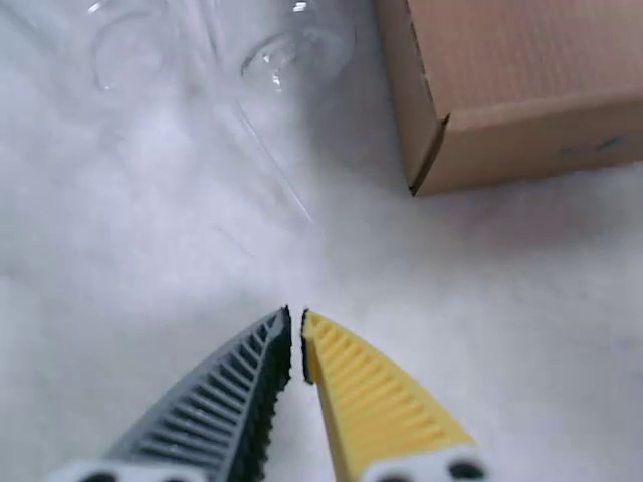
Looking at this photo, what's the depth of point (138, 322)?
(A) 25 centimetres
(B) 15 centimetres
(B)
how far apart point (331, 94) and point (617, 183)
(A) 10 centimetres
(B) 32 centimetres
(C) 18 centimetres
(A)
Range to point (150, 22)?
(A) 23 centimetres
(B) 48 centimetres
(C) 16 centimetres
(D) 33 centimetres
(C)
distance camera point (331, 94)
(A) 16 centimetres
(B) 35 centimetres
(A)
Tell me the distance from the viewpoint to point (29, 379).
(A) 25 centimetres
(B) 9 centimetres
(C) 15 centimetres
(C)
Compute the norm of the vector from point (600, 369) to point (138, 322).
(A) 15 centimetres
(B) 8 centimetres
(A)
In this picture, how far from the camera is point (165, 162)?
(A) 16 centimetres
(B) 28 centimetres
(A)
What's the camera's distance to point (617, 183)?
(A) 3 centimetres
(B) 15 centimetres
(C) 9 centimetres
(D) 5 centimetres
(B)
